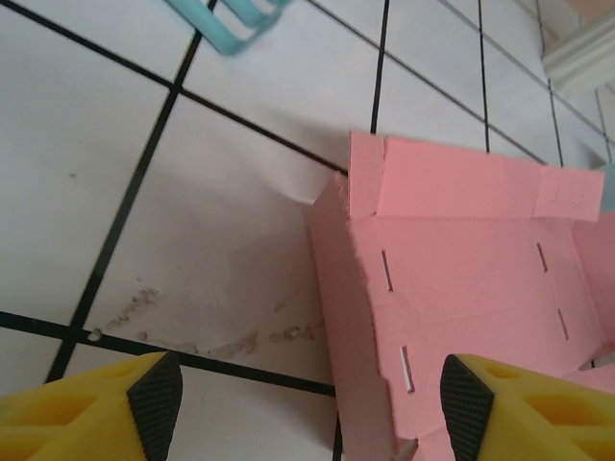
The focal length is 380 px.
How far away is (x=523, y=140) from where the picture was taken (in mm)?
298

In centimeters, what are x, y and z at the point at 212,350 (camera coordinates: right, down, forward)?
(-3.2, 4.1, 13.1)

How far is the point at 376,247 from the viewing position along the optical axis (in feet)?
0.601

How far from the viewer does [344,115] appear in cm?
20.1

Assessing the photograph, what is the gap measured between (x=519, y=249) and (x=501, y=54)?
18.6cm

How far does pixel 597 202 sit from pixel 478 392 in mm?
258

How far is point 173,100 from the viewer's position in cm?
15.2

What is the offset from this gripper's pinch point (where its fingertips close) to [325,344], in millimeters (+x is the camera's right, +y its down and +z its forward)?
(7, 11, 60)

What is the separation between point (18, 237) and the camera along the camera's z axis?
0.367 feet

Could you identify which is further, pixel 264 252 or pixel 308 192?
pixel 308 192

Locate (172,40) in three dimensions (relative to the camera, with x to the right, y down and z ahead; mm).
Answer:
(-57, -81, 160)

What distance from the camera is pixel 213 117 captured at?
159mm

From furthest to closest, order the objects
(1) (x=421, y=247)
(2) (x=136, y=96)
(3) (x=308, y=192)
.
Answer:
(1) (x=421, y=247), (3) (x=308, y=192), (2) (x=136, y=96)

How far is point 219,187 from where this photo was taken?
0.495ft

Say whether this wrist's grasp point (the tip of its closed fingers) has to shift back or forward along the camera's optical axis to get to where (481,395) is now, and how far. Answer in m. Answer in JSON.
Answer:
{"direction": "back", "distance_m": 0.020}

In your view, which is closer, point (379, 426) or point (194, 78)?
point (379, 426)

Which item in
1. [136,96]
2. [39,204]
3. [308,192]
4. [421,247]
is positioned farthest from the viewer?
[421,247]

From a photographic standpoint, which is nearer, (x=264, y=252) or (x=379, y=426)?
(x=379, y=426)

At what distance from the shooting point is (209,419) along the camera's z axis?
123 millimetres

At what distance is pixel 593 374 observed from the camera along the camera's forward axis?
246mm

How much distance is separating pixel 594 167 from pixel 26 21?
43.6cm

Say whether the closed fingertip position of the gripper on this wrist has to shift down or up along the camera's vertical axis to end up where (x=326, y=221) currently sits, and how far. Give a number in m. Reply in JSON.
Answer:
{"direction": "up", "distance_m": 0.039}

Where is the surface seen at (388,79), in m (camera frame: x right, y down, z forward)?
(0.051, -0.094, 0.231)

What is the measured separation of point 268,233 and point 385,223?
66mm

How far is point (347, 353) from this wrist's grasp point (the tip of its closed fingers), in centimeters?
4.5

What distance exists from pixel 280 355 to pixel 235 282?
3.2 centimetres

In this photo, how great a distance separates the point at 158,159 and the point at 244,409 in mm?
95
